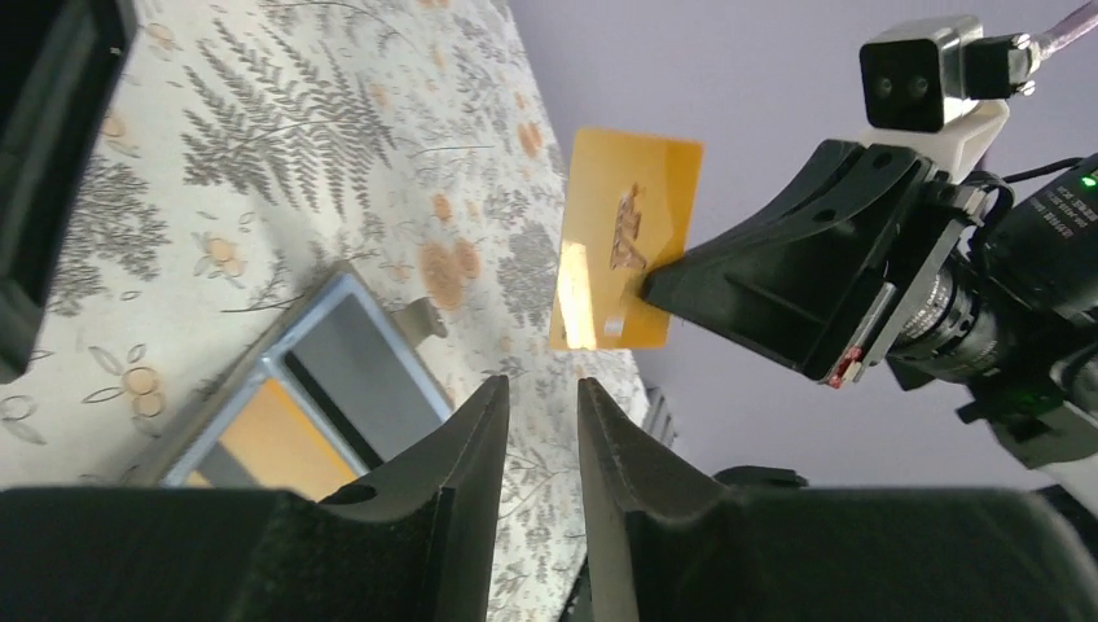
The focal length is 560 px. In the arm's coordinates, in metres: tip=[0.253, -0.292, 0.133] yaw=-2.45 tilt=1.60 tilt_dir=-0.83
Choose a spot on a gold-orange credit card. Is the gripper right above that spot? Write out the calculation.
Gold-orange credit card: at (635, 171)
Where the gripper would land: (262, 472)
Gap right in the image ≈ 0.009 m
Gap up in the image ≈ 0.092 m
Image right, in the arm's axes = (cos(yaw), sin(yaw)) = (cos(-2.45), sin(-2.45)) = (-0.770, -0.638)
Image up, in the arm's axes = (-sin(yaw), cos(yaw)) = (0.638, -0.770)
Move = gap right × image right + gap up × image up = 0.009 × (-0.770, -0.638) + 0.092 × (0.638, -0.770) = (0.052, -0.077) m
Target = tip + move = (0.253, -0.292) + (0.052, -0.077) = (0.305, -0.369) m
Length of the move = √(0.052² + (-0.077)²) = 0.093 m
Lined up (within 0.02 m)? 0.093 ≥ 0.02, so no
